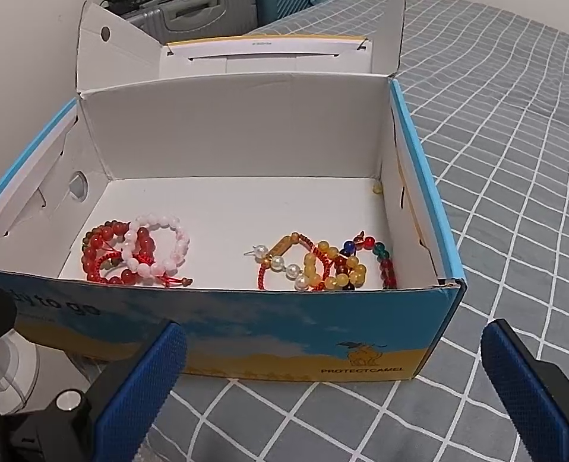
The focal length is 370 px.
How far do you reckon the blue-and-yellow cardboard box at (269, 335) is from point (469, 351)? Answer in centimetres. Reply in plain English. Answer: The Euclidean distance from the blue-and-yellow cardboard box at (269, 335) to point (469, 351) measures 15.8 cm.
How far do you reckon point (419, 97) is from point (468, 365)? Answer in centimetres. Reply in plain English. Answer: The Euclidean distance from point (419, 97) to point (468, 365) measures 46.9 cm.
How far do you reckon point (426, 237) is from point (70, 112)? Answer in centimetres. Reply in plain English. Answer: The Euclidean distance from point (426, 237) to point (70, 112) measures 36.4 cm.
How far do you reckon point (290, 2) is from point (550, 147)? Answer in centimetres. Reply in plain English. Answer: The Euclidean distance from point (290, 2) to point (550, 147) measures 90.4 cm.
I'd like the distance from the camera to the blue-and-yellow cardboard box at (269, 335). Answer in centimetres. Reply in plain English. Answer: The z-distance from the camera to the blue-and-yellow cardboard box at (269, 335) is 19.1 cm.
Next: point (419, 97) or point (469, 351), which is closer to the camera? Reply in plain English. Answer: In this photo, of point (419, 97) and point (469, 351), the one closer to the camera is point (469, 351).
Point (550, 147) or point (468, 365): which one is nearer the camera? Reply in plain English. Answer: Looking at point (550, 147) and point (468, 365), the camera sits closer to point (468, 365).
Of point (426, 237) and point (70, 112), which has the smaller depth? Reply in plain English. Answer: Of point (426, 237) and point (70, 112), the camera is closer to point (426, 237).
